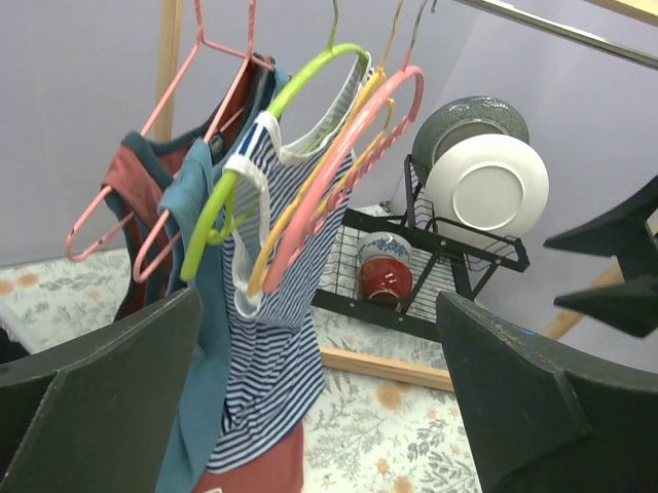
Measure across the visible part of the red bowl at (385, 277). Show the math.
True size ≈ 9.1 cm
Edges: (377, 303), (393, 259)
Size in pixels = √((393 − 377)² + (303 − 259)²) = 47 px
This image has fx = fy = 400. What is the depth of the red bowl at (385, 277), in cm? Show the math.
Distance from the camera = focal length × true size / size in pixels = 400 × 9.1 / 47 = 77.4 cm
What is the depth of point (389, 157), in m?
1.044
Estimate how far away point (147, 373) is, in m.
0.106
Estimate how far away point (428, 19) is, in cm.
82.5
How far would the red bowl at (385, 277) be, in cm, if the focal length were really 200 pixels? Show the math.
Distance from the camera = focal length × true size / size in pixels = 200 × 9.1 / 47 = 38.7 cm
